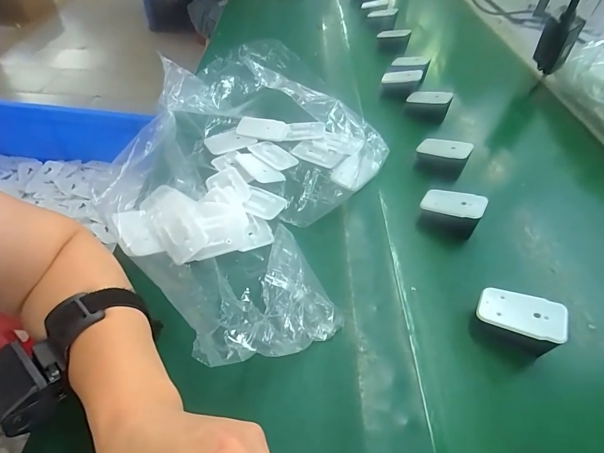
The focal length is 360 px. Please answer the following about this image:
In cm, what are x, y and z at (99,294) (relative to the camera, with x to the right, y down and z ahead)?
(-15.3, 5.1, 26.9)

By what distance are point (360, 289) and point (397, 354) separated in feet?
0.23

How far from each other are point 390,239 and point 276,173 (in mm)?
167

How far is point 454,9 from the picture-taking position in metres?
0.88

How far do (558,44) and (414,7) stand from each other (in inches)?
18.35

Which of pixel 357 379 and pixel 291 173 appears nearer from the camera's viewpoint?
pixel 357 379

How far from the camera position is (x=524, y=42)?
84.7 centimetres

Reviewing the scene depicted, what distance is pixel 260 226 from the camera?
403mm

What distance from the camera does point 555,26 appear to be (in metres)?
0.59

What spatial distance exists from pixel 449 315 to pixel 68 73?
227.7cm

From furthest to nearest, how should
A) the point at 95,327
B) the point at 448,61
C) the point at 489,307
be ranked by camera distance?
1. the point at 448,61
2. the point at 489,307
3. the point at 95,327

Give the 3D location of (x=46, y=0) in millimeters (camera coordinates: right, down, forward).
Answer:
(-1399, -1242, 1956)

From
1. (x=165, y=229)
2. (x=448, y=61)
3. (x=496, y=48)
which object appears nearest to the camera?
(x=165, y=229)

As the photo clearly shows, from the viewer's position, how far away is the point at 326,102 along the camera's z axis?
44.7 centimetres

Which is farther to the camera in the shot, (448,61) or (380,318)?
(448,61)

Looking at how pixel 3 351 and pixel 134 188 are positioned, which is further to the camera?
pixel 134 188

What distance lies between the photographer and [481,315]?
0.33m

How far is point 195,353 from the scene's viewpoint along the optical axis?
0.875 feet

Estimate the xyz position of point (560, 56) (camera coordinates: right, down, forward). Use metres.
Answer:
(0.436, -0.286, 0.600)

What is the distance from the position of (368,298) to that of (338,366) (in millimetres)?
75

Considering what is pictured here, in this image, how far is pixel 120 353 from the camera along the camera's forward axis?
0.24 metres

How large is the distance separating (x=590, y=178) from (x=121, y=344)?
0.62m

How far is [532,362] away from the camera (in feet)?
1.06
